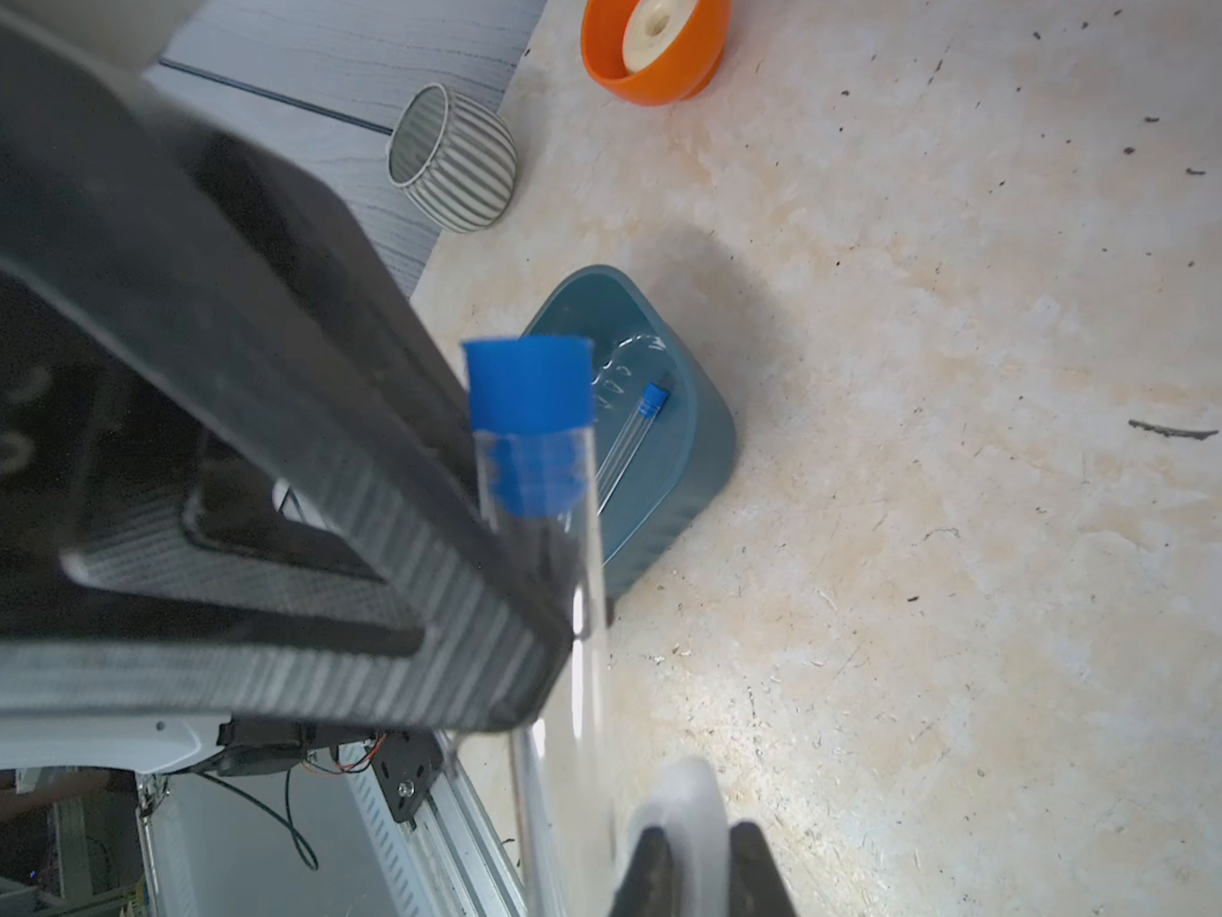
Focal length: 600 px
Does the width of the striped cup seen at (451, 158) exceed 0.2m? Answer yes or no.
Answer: No
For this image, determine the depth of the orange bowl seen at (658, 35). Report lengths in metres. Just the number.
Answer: 0.388
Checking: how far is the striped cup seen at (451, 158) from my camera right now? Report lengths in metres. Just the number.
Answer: 0.461
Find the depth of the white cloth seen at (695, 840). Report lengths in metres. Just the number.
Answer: 0.088
